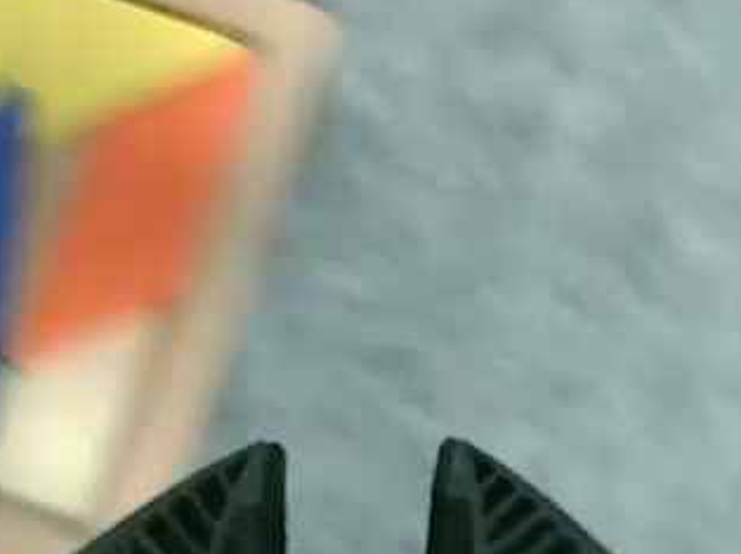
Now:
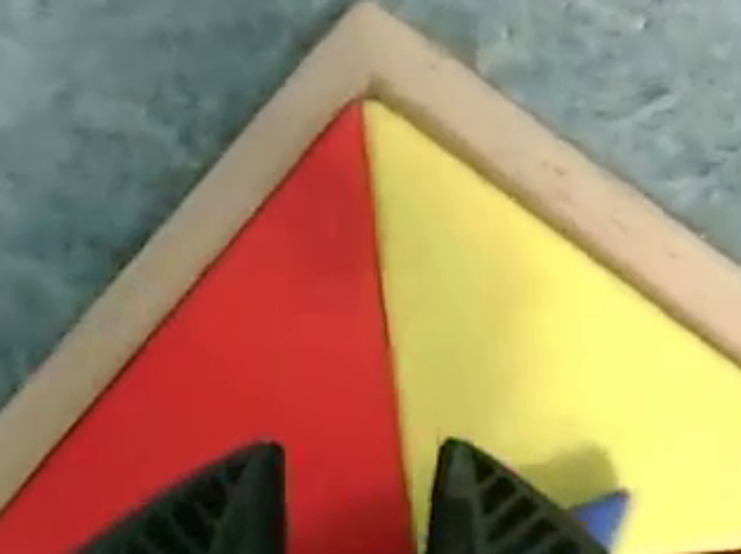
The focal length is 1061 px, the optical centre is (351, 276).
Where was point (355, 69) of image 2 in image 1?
out of view
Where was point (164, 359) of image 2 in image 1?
out of view
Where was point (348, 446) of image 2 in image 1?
out of view
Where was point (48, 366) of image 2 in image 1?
out of view
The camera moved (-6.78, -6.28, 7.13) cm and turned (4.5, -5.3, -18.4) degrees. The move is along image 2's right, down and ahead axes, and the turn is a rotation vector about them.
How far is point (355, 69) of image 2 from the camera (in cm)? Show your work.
Same point in image 1: out of view, so can't triangulate
Estimated depth ≈ 16.5 cm
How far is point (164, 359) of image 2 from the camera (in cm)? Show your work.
Same point in image 1: out of view, so can't triangulate
Estimated depth ≈ 15.4 cm
